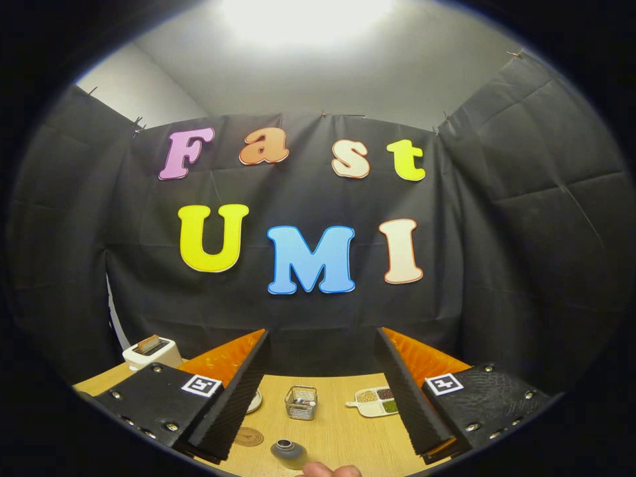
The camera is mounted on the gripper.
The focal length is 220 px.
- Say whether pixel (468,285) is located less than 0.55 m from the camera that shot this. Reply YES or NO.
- NO
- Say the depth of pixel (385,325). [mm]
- About 735 mm
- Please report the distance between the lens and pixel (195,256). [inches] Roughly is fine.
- About 29 in
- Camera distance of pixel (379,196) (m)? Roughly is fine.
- About 0.83 m
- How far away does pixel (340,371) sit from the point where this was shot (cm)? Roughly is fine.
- About 69 cm
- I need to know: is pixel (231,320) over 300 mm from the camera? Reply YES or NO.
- YES
